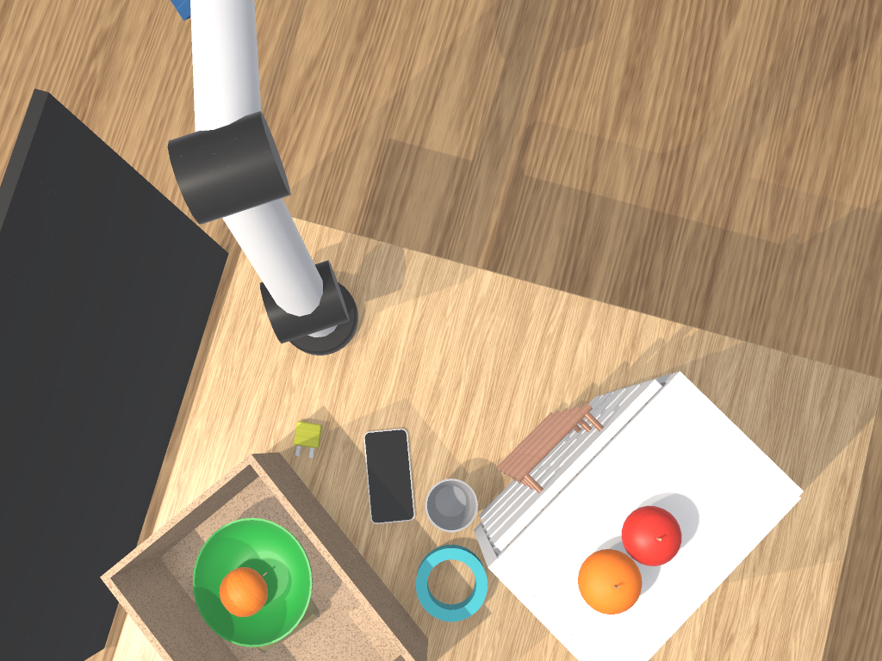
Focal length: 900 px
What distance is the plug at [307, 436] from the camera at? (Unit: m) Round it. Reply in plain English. The camera is 1.4 metres from the plug at [307, 436].
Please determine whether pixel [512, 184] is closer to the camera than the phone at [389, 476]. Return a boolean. false
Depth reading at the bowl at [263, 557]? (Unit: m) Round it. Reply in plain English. It's about 1.4 metres away.
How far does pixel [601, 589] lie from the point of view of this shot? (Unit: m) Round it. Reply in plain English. Its depth is about 0.9 metres.
